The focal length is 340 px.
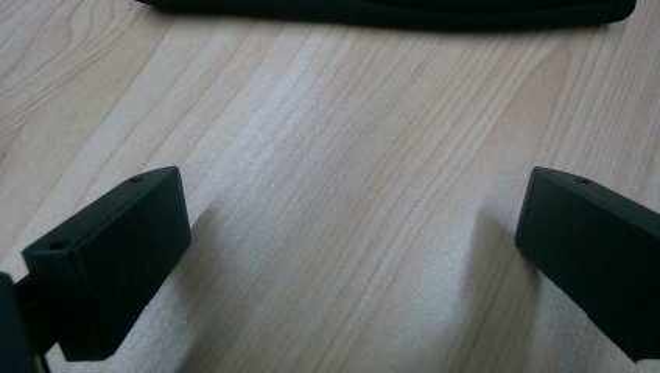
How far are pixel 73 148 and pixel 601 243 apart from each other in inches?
5.60

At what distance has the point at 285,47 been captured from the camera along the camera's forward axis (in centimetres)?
12.4

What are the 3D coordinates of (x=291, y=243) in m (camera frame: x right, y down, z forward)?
(-0.011, 0.016, 0.096)

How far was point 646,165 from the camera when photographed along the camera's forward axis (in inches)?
4.20

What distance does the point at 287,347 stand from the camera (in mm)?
86

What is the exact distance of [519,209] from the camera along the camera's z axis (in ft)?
0.330

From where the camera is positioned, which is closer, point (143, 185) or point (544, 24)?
point (143, 185)

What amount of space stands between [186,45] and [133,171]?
0.052 m

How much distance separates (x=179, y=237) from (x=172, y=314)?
25 millimetres

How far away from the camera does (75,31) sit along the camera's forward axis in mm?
126

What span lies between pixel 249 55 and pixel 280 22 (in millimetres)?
19

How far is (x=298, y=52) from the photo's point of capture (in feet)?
0.403

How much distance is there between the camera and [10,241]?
0.311 ft

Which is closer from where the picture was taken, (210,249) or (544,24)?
(210,249)

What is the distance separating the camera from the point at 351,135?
10.9 cm

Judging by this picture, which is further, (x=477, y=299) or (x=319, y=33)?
(x=319, y=33)

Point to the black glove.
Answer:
(389, 13)

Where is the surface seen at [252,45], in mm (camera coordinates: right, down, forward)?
(-28, -52, 124)
